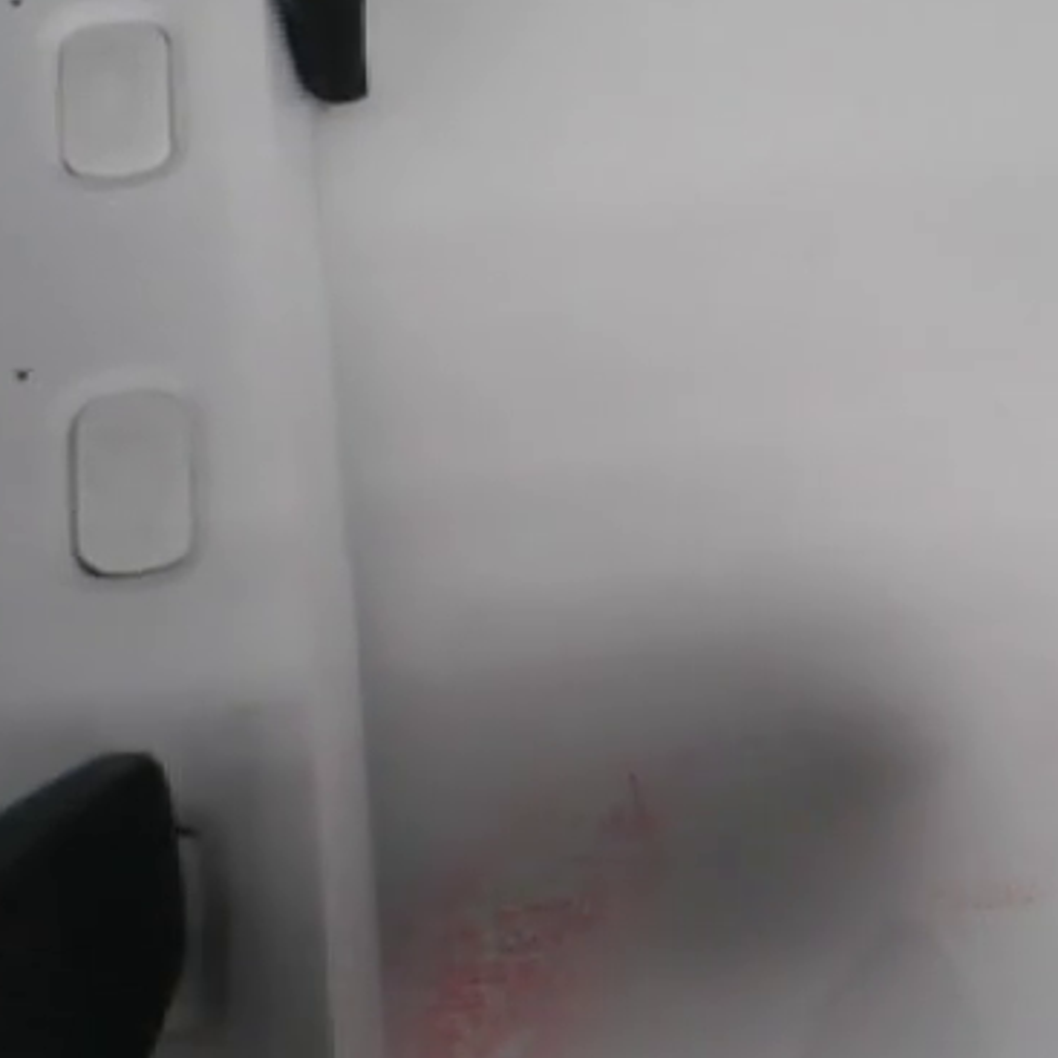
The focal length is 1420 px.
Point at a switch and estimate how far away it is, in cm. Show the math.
Position in the image: (134, 436)
Opposite edges: (132, 393), (132, 575)
Size in the image = 575 - 393 = 182 px
Actual size: about 1.7 cm
Depth = focal length * actual size / size in the image = 1420 * 1.7 / 182 = 13.3 cm
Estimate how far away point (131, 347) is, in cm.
13.4
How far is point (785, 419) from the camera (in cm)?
16.3
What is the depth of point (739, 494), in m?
0.16
